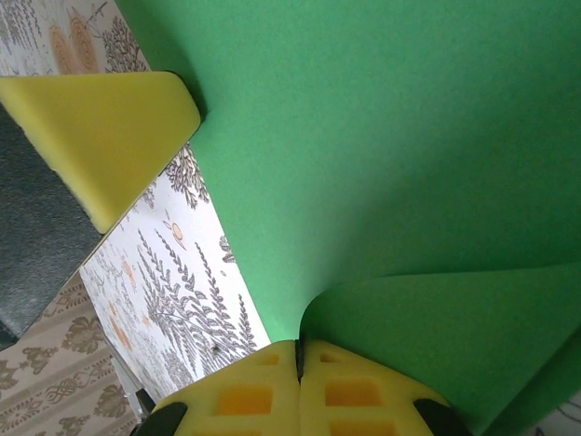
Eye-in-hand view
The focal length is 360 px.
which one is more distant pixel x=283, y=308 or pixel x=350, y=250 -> Pixel x=283, y=308.
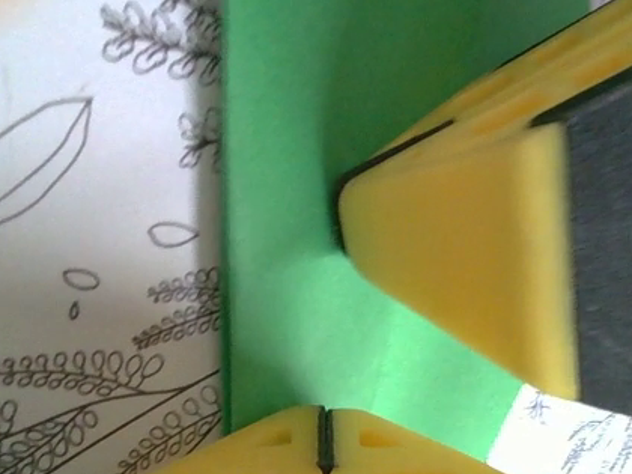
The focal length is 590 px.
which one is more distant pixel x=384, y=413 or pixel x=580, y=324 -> Pixel x=384, y=413.
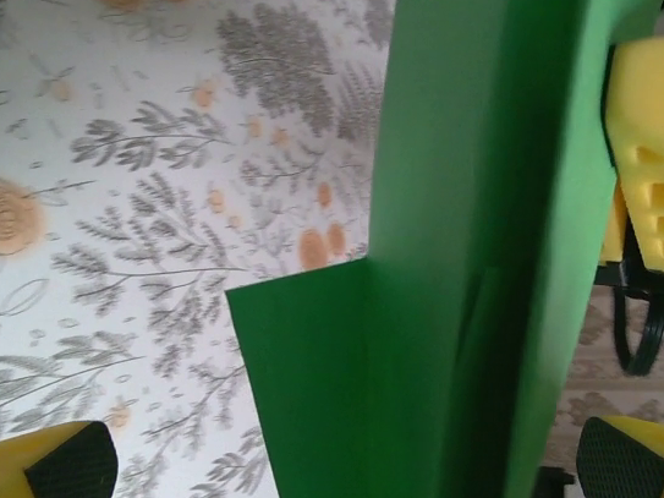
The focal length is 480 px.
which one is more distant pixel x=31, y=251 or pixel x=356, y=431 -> Pixel x=31, y=251.
